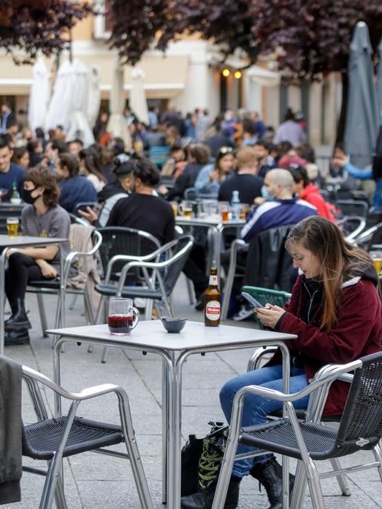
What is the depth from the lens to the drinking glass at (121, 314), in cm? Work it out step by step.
Edge pixels: (121, 297), (121, 335)
Real span across the line of sight ≈ 15.7 cm
Span in the image = 335 - 297 = 38 px
Focal length ≈ 1300 px
Depth = focal length × real span / span in the image = 1300 × 15.7 / 38 = 537.1 cm
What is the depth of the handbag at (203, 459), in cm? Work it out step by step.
Edge pixels: (209, 422), (195, 493)
Real span across the line of sight ≈ 30.8 cm
Span in the image = √((209 - 195)² + (493 - 422)²) = 72 px
Depth = focal length × real span / span in the image = 1300 × 30.8 / 72 = 556.1 cm
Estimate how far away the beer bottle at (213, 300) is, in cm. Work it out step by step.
Edge pixels: (211, 268), (213, 326)
Real span across the line of sight ≈ 25.6 cm
Span in the image = √((213 - 211)² + (326 - 268)²) = 58 px
Depth = focal length × real span / span in the image = 1300 × 25.6 / 58 = 573.8 cm
